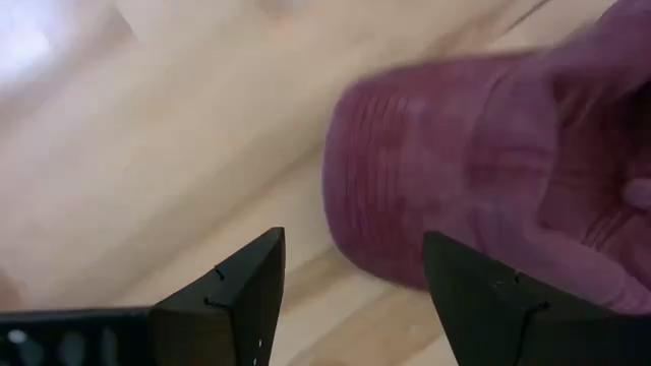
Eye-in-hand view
<question>Depth reading at point <203, 26>? Report lengths in cm. A rough figure will do.</question>
<answer>It's about 23 cm away.</answer>
<question>How far from point <485, 314> is point <330, 327>? Report lengths in cm. A rough figure will do.</question>
<answer>The distance is about 17 cm.</answer>
<question>From point <214, 249>, how far is point <368, 69>? Report lengths in cm. A rough figure will do.</question>
<answer>Estimated: 16 cm.</answer>
<question>Please tell me the depth of point <214, 249> as seen from the camera. Report lengths in cm. A rough figure will do.</question>
<answer>23 cm.</answer>
<question>Need the farther of point <485, 314> and point <169, 160> from the camera.</question>
<answer>It would be point <169, 160>.</answer>
